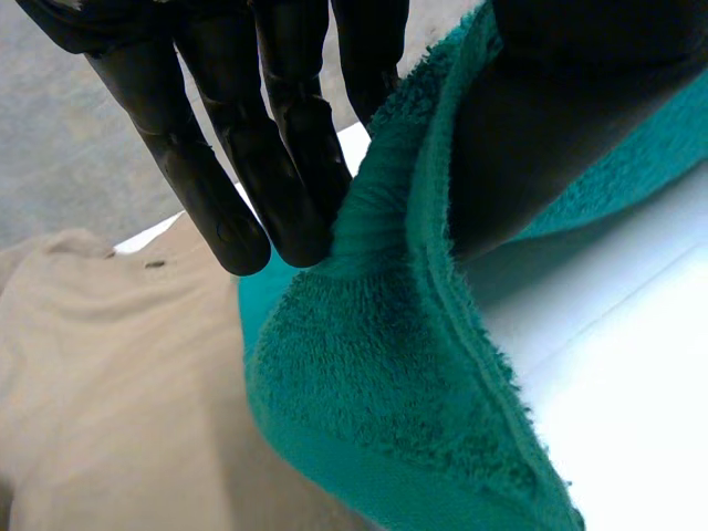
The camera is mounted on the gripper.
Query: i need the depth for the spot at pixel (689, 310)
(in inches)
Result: 9.0in.
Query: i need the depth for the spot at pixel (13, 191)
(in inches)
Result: 20.5in.
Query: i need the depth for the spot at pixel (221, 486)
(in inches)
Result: 7.8in.
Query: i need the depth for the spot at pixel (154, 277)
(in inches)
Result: 13.3in.
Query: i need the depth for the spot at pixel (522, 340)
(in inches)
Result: 9.1in.
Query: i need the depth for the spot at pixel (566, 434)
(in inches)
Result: 7.6in.
